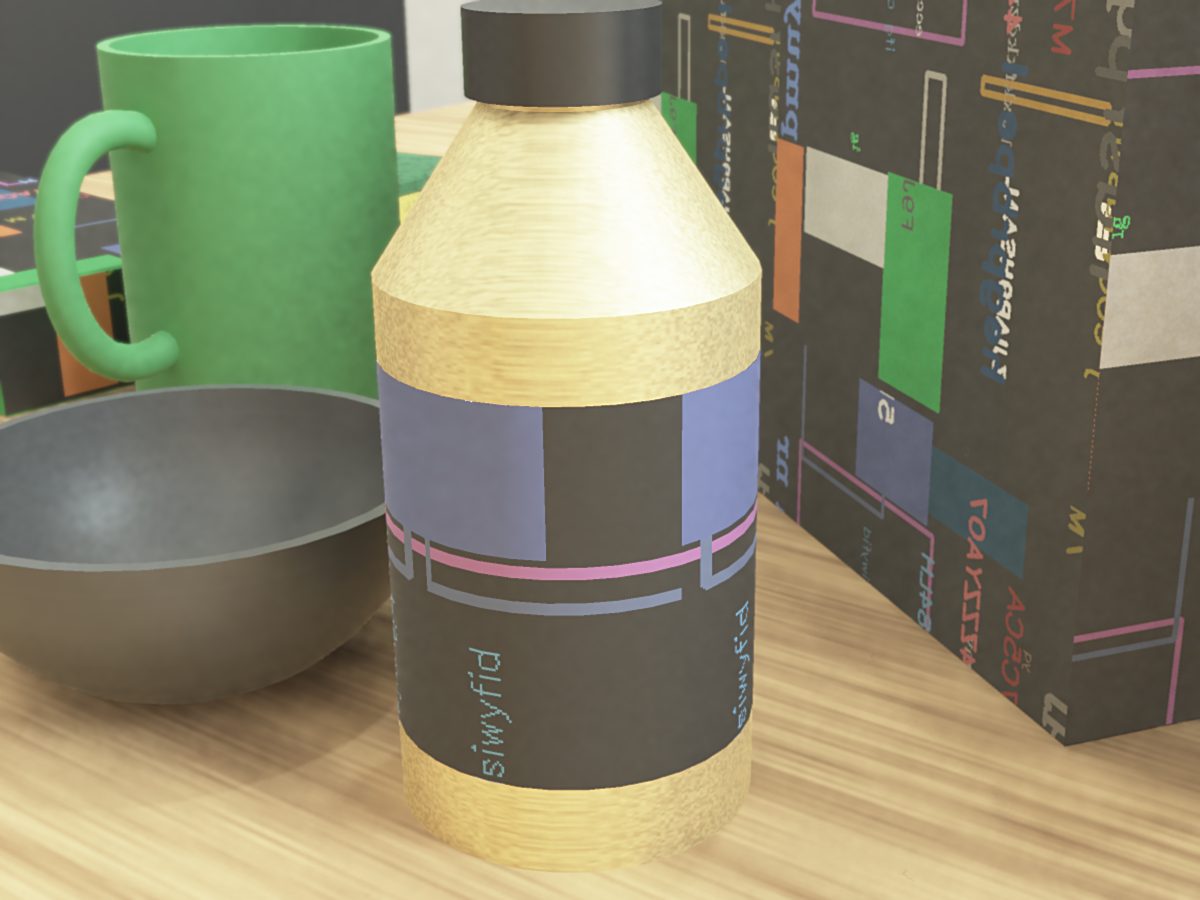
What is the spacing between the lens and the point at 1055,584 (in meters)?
0.290

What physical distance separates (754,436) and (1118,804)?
0.090 metres

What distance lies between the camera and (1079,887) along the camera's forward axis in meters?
0.255

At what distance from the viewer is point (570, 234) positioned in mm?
233

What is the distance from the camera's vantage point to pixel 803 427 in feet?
1.252

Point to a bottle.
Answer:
(570, 458)

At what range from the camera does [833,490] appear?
14.59 inches

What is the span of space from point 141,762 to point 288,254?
0.178 meters

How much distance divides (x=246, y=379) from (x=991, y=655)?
223 mm

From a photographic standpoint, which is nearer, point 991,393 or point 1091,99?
point 1091,99

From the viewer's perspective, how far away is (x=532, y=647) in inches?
9.75

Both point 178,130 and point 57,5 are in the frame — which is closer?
point 178,130

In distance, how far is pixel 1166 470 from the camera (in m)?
0.281

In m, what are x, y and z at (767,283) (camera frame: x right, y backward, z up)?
(0.040, -0.391, 0.039)

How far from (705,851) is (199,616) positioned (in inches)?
3.69

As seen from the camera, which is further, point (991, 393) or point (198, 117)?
point (198, 117)

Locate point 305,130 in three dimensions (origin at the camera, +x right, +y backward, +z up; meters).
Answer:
(-0.076, -0.428, 0.083)

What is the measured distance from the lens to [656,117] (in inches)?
9.69
